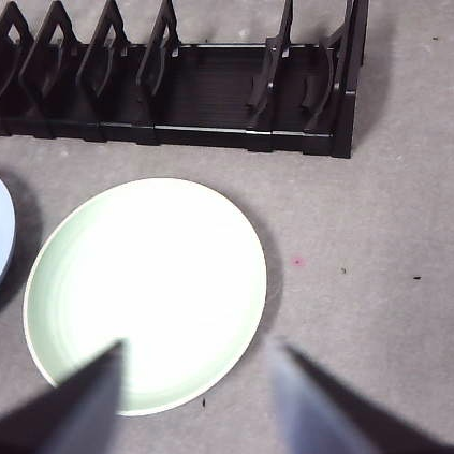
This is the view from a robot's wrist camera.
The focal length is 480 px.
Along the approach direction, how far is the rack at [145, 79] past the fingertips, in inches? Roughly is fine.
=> 13 inches.
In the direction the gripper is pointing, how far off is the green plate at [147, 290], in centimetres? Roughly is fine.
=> 26 centimetres.
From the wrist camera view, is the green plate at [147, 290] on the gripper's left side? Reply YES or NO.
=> YES.
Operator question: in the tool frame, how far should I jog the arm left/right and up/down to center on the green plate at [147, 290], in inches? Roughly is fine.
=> 2 inches left / 4 inches down.
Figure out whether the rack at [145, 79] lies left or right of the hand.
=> Left.
